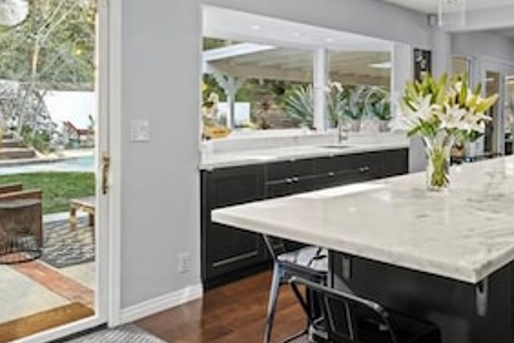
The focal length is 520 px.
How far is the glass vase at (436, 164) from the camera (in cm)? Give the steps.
Edges: (437, 138), (440, 189)
Real size: about 24.3 cm
Size in pixels = sqrt((440 - 437)^2 + (189 - 138)^2) = 51 px
Depth = focal length * real size / size in pixels = 520 * 24.3 / 51 = 247.8 cm
